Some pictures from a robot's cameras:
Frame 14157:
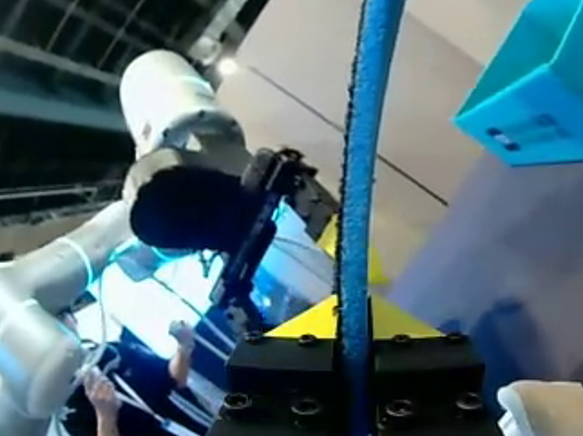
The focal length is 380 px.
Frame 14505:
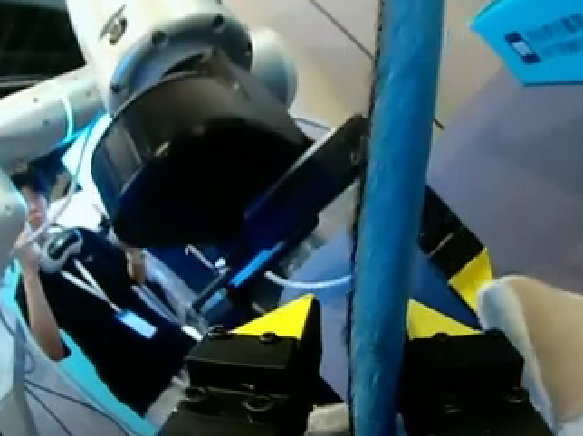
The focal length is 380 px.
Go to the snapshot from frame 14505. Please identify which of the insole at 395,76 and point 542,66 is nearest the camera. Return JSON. {"result": "insole at 395,76"}
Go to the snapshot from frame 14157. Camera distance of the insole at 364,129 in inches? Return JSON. {"result_in": 3.0}
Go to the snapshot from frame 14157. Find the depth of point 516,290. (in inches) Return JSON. {"result_in": 14.9}
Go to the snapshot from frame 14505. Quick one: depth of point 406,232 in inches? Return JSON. {"result_in": 2.5}
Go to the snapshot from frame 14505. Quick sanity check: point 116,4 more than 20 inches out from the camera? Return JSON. {"result": false}
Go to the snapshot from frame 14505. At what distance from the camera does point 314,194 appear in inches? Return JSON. {"result_in": 6.3}
